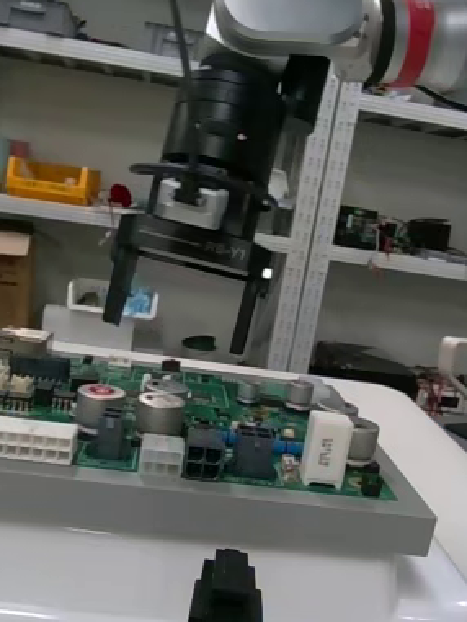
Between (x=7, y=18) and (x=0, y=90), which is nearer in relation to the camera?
(x=7, y=18)

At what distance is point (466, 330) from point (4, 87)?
222.8 cm

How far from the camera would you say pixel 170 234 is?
0.452m

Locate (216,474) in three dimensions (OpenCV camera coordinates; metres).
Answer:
(-0.006, 0.056, 0.214)

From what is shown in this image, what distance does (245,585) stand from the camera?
0.111 metres

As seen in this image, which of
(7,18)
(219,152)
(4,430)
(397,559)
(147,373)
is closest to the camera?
(4,430)

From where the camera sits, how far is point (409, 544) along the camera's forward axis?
205mm

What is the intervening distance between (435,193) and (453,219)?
150mm

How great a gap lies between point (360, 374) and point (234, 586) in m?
2.620

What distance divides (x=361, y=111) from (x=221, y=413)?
8.236 feet

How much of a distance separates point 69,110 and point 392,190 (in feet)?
4.688

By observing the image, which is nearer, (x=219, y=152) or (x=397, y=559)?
(x=397, y=559)

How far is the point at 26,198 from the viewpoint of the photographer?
2410 mm

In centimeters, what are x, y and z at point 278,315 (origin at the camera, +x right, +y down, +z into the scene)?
(18.2, 2.5, 261.6)

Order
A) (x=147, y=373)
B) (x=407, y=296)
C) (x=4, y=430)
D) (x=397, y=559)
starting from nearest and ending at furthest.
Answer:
1. (x=4, y=430)
2. (x=397, y=559)
3. (x=147, y=373)
4. (x=407, y=296)

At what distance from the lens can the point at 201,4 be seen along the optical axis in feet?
8.777

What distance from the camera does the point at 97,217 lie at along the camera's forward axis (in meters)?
2.426

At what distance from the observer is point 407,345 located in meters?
2.954

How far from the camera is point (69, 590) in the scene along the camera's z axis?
208 mm

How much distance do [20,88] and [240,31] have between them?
2.449 m

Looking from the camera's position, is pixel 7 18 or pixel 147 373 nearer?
pixel 147 373

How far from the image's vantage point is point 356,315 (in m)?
2.907

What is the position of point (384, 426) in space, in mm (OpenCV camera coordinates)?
(191, 148, 800)
